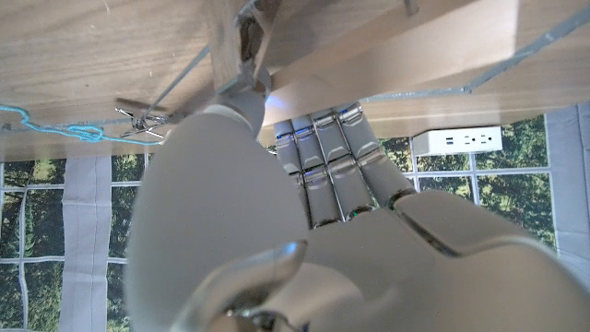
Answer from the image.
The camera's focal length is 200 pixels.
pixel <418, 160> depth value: 511 mm
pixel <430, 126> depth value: 420 mm
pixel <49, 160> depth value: 636 mm
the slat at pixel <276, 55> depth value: 168 mm
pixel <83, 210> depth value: 613 mm
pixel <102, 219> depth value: 603 mm
